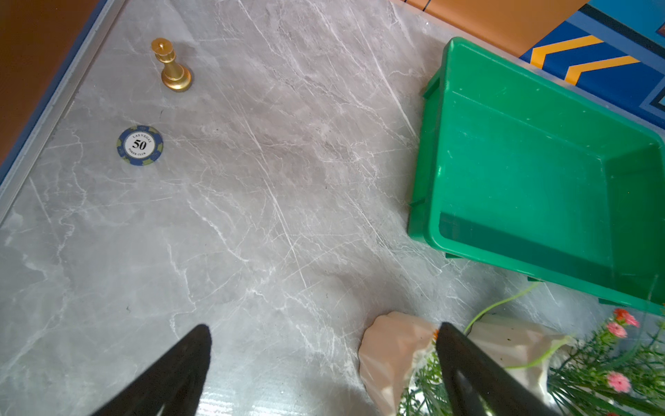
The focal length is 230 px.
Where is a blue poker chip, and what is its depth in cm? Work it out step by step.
Pixel: (139, 140)
Endpoints: (140, 125), (140, 165)
Span in the image = 165 - 125 = 40 px
Physical span ~ 4.0 cm
Distance from the camera = focal length * physical span / span in the image = 230 * 4.0 / 40 = 23.0 cm
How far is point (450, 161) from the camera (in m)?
0.32
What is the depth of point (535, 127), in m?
0.37
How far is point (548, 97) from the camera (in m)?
0.32
